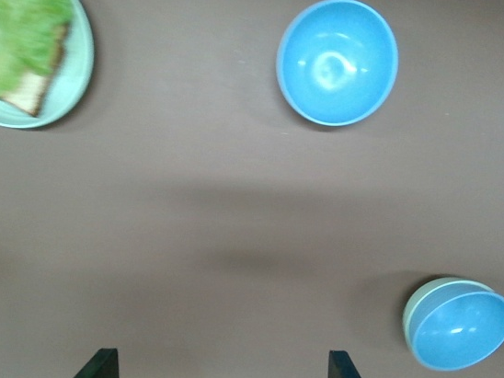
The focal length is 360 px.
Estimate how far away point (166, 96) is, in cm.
46.1
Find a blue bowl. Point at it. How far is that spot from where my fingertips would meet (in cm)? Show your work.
Where the fingertips would meet: at (225, 358), depth ≈ 16.4 cm
Blue bowl: at (337, 53), depth ≈ 43.8 cm
Ahead = object depth - fingertip depth = 43.8 - 16.4 = 27.4 cm
Right of the fingertips ≈ 12.2 cm
Down from the fingertips ≈ -27.2 cm
Distance = √(ahead² + right² + down²) = √(27.4² + 12.2² + (-27.2)²) = 40.5 cm
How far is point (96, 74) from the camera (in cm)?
45.5
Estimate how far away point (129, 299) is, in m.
0.530
